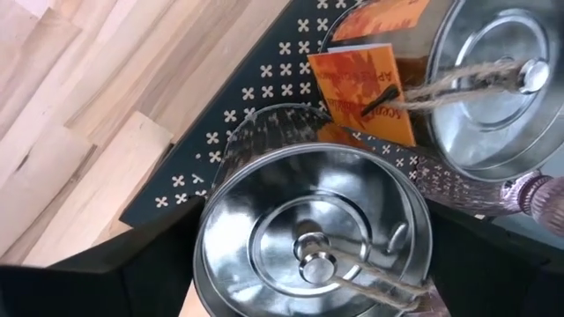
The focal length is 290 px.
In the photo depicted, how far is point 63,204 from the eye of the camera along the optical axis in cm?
28.0

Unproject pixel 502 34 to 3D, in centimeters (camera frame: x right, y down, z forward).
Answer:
(7.3, -4.3, 9.5)

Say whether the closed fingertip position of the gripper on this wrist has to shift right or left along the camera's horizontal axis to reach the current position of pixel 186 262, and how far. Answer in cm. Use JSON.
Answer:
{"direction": "left", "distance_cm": 4.0}

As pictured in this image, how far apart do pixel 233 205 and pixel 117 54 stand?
0.241 meters

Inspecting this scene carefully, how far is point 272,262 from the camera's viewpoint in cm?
9.6

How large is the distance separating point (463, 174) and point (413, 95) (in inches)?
1.57

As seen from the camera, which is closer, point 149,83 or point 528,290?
point 528,290

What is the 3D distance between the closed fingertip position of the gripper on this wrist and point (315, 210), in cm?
1.7

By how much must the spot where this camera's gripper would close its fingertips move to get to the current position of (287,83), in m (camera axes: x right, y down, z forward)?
(-0.008, -0.064, 0.055)

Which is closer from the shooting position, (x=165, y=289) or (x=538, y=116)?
(x=165, y=289)

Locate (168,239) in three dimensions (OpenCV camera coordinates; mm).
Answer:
(-31, 21, 76)

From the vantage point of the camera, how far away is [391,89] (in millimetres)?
93

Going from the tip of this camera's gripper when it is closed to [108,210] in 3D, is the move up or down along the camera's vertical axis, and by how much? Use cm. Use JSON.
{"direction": "down", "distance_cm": 3.1}

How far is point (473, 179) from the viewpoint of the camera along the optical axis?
0.105 m

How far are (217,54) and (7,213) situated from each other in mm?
253

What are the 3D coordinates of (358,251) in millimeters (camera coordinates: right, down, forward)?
(25, 31, 97)

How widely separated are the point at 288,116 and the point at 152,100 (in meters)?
0.194

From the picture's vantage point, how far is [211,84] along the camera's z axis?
281 millimetres

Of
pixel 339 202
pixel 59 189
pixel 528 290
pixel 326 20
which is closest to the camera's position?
pixel 528 290

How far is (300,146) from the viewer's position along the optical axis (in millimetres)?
85

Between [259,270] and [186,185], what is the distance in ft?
0.291

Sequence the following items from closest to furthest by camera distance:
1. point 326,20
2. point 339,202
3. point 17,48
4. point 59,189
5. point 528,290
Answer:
point 528,290, point 339,202, point 326,20, point 17,48, point 59,189

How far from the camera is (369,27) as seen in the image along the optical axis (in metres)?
0.120

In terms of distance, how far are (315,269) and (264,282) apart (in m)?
0.020

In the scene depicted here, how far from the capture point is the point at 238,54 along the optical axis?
279mm

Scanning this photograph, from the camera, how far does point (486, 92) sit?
0.095 m

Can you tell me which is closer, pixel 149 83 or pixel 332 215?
pixel 332 215
